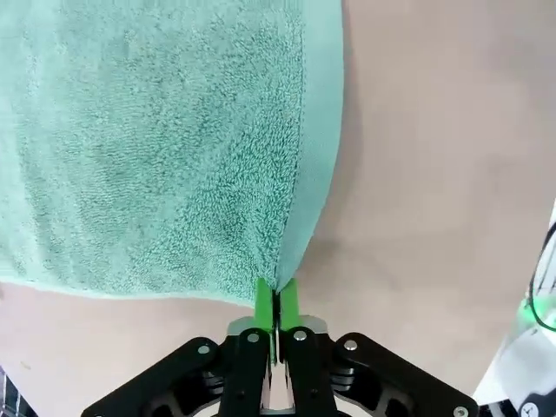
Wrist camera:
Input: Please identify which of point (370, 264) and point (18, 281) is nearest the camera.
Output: point (370, 264)
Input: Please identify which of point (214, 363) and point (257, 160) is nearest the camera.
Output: point (214, 363)
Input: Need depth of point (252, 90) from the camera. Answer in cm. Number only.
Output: 14
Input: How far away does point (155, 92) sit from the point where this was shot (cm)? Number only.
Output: 14
